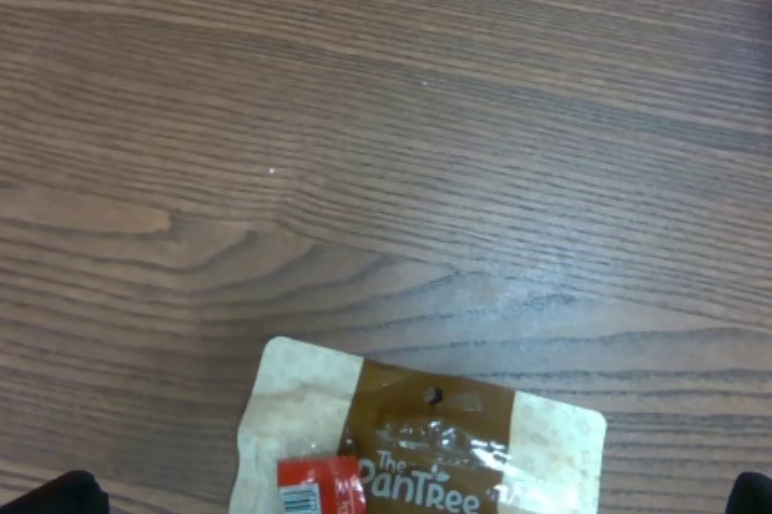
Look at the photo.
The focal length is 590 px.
fingertip distance (the red stick packet seen at x=321, y=489): 14.5 cm
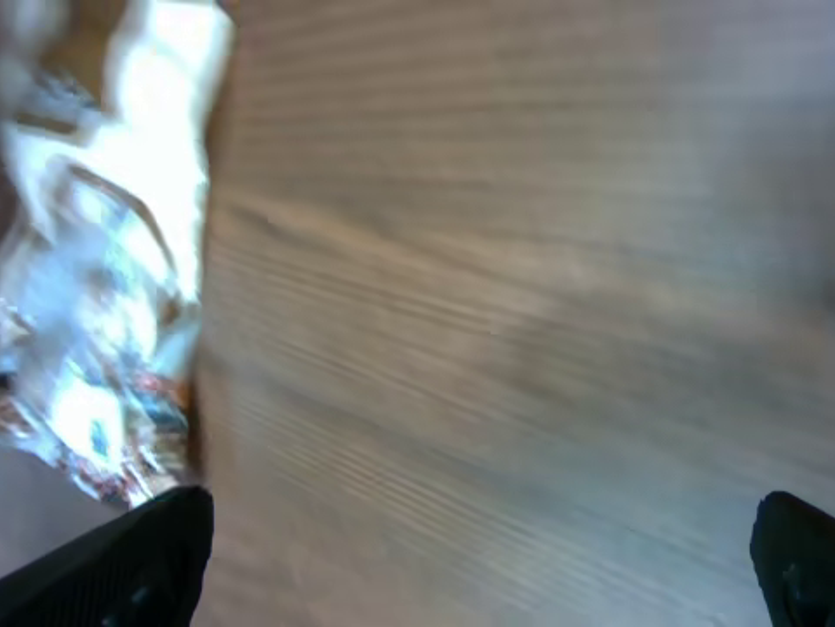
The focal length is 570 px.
fingertip distance (the packet seen at x=105, y=67): 23.9 cm
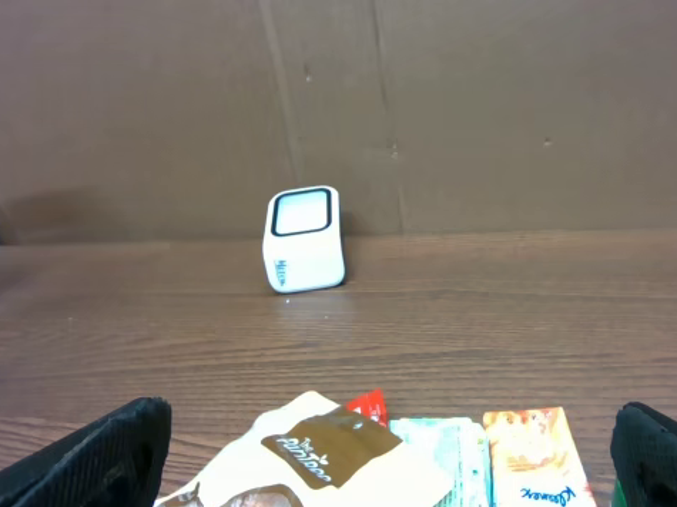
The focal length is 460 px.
fingertip distance (the packet seen at x=538, y=472): 20.2 cm
